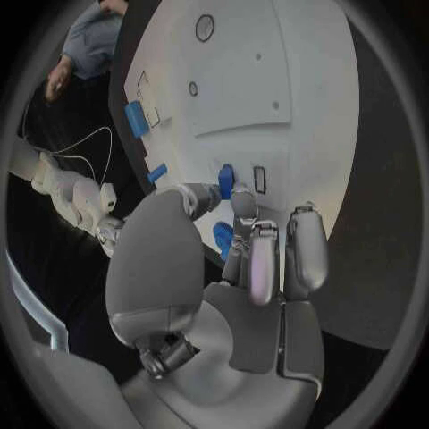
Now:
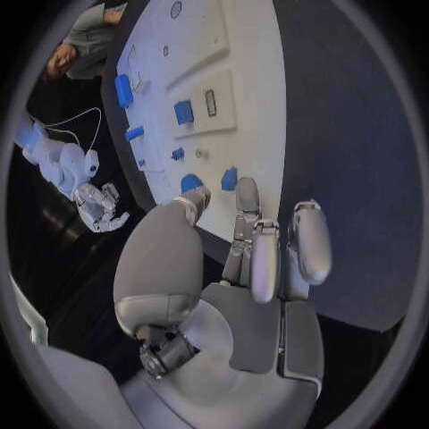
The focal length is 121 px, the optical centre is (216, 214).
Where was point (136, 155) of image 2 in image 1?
[158, 185]
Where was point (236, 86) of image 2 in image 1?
[292, 169]
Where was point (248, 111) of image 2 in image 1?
[301, 199]
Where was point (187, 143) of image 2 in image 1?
hidden
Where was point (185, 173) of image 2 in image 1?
[218, 220]
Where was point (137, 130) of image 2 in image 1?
[159, 169]
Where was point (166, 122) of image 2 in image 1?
[197, 171]
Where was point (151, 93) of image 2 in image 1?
[174, 132]
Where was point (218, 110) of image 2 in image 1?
[268, 190]
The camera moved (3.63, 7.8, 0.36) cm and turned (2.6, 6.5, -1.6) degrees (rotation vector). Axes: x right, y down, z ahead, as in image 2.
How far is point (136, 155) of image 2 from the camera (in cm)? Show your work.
In image 1: (158, 185)
Lens distortion: too large to triangulate
Depth ~ 28.2 cm
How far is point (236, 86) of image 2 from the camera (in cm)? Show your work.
In image 1: (292, 169)
Lens distortion: too large to triangulate
Depth ~ 9.4 cm
